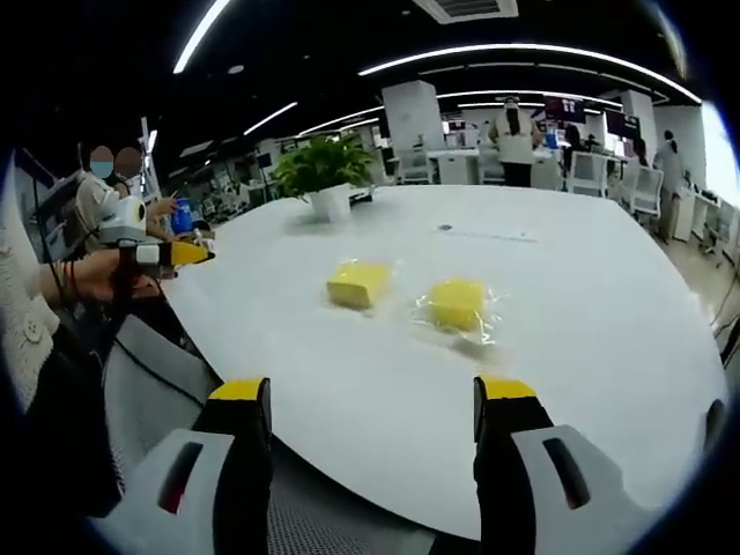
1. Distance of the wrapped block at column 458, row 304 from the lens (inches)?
12.1 in
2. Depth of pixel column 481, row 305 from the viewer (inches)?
11.9 in
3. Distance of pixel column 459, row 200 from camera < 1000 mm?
Yes
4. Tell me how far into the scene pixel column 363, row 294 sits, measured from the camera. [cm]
39.5 cm
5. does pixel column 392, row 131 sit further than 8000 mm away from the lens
No
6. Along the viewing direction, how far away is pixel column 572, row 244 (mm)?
433 mm
